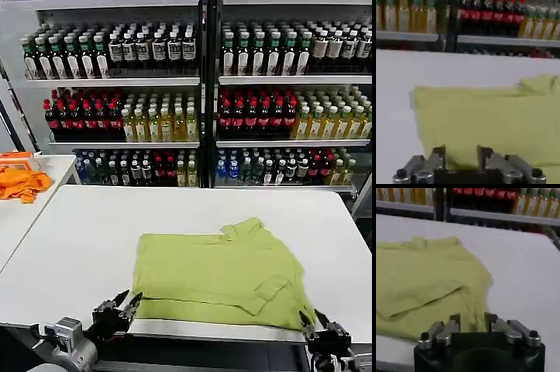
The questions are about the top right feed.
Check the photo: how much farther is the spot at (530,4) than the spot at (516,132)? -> 98.7 centimetres
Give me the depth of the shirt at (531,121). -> 42.5 centimetres
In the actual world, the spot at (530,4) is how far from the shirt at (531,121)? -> 116.2 centimetres
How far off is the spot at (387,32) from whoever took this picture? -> 105.5 centimetres
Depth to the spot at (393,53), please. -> 62.8 centimetres
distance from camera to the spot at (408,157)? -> 28.7 centimetres
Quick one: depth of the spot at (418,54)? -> 65.7 centimetres
